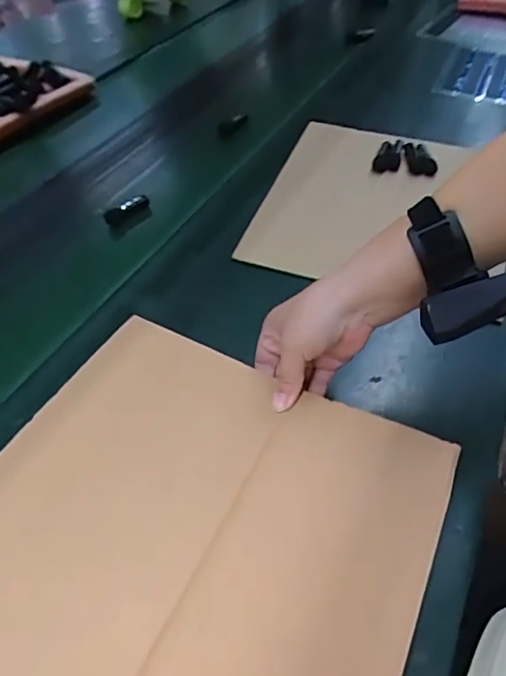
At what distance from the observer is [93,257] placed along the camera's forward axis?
74.9 centimetres

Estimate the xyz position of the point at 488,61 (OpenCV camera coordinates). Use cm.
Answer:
(38.4, -45.0, 85.5)

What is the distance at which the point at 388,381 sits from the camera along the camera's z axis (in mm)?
492

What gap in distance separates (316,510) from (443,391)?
205mm

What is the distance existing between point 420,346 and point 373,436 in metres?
0.14

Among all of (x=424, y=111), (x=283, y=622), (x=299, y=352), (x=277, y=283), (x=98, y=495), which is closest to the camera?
(x=283, y=622)

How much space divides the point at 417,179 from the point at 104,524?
57.0cm

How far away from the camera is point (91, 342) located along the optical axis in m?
0.53

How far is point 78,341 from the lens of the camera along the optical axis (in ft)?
1.70

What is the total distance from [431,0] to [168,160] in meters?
0.63

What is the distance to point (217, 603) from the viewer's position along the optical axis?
32.8cm

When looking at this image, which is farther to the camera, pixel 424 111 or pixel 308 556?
pixel 424 111

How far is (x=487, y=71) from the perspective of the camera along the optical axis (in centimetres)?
84.2

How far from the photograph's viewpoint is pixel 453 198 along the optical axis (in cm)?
36.6

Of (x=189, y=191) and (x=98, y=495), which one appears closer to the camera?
(x=98, y=495)

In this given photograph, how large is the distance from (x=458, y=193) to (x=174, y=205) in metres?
0.91

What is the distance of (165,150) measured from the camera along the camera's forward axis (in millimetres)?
977

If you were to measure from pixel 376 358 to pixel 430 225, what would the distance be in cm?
16.4

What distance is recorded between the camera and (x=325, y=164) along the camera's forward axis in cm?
69.2

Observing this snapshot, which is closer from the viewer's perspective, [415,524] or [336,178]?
[415,524]

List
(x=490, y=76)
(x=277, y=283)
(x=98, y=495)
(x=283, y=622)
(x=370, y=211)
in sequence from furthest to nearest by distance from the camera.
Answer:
(x=490, y=76), (x=370, y=211), (x=277, y=283), (x=98, y=495), (x=283, y=622)

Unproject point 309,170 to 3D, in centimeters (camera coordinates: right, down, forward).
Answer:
(7.4, -21.7, 68.0)

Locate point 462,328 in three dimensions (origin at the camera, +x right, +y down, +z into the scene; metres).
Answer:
(0.145, -0.007, 0.364)
